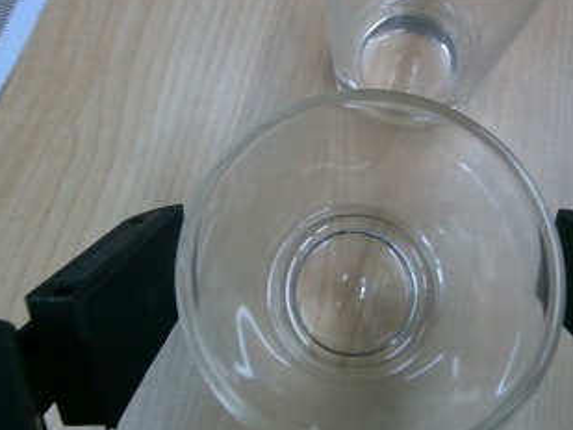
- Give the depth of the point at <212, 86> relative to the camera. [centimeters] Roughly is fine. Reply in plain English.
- The distance between the lens and the point at <212, 86> is 19 centimeters.
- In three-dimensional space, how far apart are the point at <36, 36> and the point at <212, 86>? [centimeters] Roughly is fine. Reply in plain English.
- Measured point to point, the point at <36, 36> and the point at <212, 86> are 9 centimeters apart.
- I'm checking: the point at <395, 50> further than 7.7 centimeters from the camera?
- Yes
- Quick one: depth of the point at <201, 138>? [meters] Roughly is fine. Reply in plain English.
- The point at <201, 138> appears at a camera distance of 0.18 meters.
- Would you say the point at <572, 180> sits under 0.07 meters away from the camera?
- No
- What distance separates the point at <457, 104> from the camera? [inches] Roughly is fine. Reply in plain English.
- From where the picture was taken, the point at <457, 104> is about 7 inches away.
